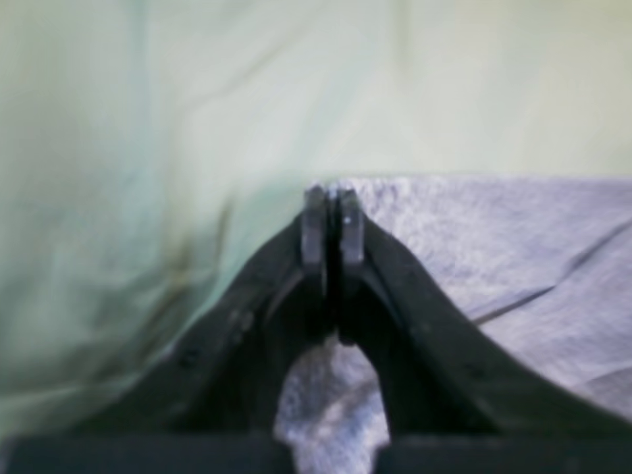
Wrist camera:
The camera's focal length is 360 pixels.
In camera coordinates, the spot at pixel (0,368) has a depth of 0.124 m.
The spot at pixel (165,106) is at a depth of 0.144 m.
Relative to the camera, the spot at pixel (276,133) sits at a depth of 0.155 m.
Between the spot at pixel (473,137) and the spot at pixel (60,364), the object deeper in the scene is the spot at pixel (473,137).
